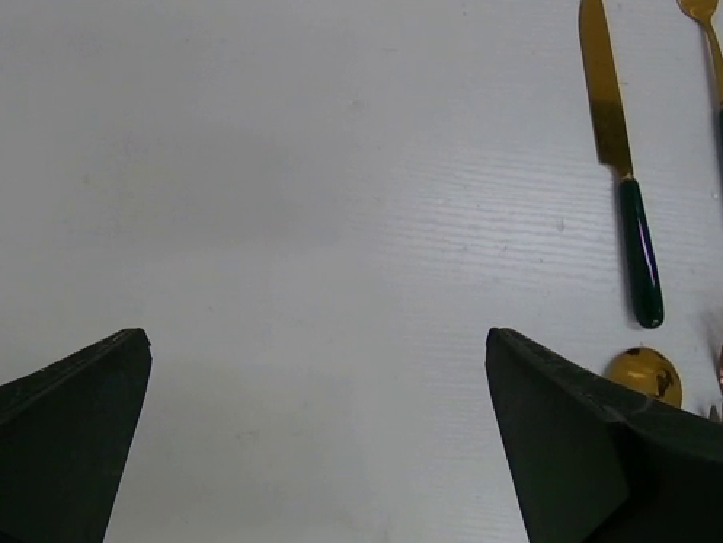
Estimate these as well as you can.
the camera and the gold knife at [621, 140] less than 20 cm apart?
No
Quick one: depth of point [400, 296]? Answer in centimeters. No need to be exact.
31 cm
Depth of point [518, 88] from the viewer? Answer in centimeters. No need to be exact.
32 cm
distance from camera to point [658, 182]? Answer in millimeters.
324 mm
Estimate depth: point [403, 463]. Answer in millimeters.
309 mm
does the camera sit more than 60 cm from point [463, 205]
No
